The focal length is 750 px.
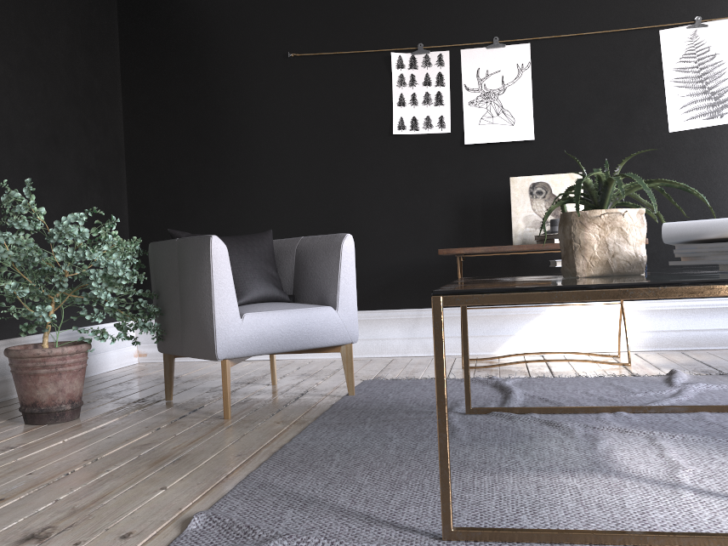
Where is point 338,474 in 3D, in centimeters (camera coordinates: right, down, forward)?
(-8, 61, 226)

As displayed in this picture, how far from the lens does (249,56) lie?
17.7 feet

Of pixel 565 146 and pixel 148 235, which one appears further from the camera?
pixel 148 235

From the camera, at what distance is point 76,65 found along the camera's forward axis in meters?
4.97

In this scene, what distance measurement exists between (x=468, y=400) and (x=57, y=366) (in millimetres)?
1777

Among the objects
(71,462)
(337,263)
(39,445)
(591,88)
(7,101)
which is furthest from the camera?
(591,88)

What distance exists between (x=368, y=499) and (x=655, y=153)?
375 cm

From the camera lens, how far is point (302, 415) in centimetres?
326

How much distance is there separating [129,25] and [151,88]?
508mm

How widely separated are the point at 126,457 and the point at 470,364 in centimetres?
254

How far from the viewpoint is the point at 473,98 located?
5.14 meters

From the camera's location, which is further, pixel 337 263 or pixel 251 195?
pixel 251 195

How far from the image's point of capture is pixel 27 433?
3.10 m

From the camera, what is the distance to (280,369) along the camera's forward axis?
4.81 m

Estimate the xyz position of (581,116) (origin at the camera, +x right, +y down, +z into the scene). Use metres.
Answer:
(1.43, -1.03, 5.03)

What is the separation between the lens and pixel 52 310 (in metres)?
3.44

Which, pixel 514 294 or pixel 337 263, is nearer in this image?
pixel 514 294

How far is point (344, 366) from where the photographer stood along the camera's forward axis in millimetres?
3672

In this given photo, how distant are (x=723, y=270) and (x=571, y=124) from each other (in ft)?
10.5

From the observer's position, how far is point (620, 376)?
3.91m

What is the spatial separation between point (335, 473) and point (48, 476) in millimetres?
943

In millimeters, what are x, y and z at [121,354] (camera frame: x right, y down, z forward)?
(-1726, 577, 5294)

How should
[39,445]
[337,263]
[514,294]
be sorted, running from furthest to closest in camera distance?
[337,263] → [39,445] → [514,294]
